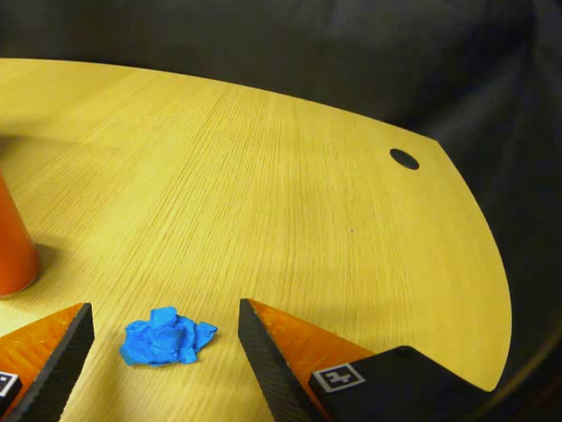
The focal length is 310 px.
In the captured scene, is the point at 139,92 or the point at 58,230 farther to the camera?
the point at 139,92

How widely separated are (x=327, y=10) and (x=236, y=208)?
1.429 feet

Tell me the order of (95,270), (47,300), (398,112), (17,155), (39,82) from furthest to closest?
(398,112) → (39,82) → (17,155) → (95,270) → (47,300)

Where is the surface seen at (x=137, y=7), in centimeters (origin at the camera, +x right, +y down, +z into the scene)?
(-23.2, -44.3, 38.6)

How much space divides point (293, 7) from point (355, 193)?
1.235ft

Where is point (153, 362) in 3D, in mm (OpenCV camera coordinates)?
(-60, 99, 134)

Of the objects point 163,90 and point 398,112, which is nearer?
point 163,90

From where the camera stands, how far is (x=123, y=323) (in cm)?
15.0

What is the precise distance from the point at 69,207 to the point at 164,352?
161 mm

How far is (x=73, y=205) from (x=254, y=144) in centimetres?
22.7

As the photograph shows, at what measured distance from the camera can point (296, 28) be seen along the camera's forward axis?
1.425ft

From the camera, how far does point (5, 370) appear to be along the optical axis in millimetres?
52

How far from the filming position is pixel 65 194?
207 millimetres

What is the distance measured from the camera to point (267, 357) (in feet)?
0.348

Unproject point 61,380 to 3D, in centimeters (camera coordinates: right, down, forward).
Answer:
(-7.0, 7.8, 7.0)

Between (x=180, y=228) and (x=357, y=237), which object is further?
(x=357, y=237)

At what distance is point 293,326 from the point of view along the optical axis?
127 mm

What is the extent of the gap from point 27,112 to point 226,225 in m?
0.353

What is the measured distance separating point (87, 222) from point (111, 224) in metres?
0.020

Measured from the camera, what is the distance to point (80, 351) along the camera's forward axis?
3.79 inches

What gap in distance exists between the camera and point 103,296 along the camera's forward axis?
15.8cm

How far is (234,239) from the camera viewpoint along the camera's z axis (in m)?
0.231

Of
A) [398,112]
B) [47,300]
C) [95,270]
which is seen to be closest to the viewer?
[47,300]
